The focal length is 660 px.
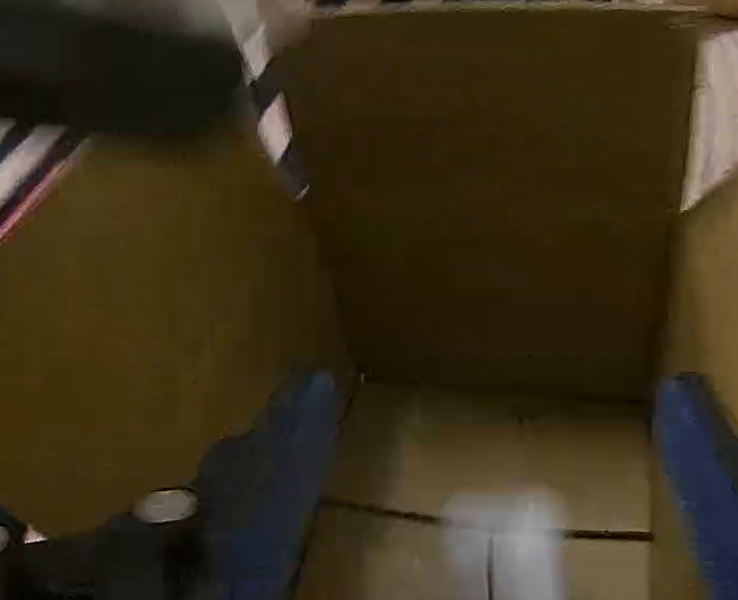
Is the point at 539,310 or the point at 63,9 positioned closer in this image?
the point at 63,9

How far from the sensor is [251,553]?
8.0cm

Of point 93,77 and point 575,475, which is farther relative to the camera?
point 575,475

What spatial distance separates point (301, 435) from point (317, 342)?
15.3 centimetres

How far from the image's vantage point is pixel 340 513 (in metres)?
0.263

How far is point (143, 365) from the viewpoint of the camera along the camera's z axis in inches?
6.76

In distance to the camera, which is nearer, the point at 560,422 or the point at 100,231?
the point at 100,231

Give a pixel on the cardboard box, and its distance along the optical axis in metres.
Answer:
[491,179], 0.205 metres

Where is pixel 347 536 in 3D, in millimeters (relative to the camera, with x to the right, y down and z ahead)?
(-11, 95, 255)

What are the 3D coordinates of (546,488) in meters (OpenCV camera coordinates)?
(0.068, 0.076, 0.251)

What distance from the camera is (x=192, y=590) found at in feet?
0.240

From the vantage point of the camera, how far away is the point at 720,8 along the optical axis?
354mm

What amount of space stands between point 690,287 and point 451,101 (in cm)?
9.1

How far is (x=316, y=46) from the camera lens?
0.614 ft

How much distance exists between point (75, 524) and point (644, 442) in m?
0.214

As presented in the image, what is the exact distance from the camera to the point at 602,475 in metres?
0.248

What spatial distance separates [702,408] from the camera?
0.097 meters

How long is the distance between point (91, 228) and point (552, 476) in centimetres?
19.4
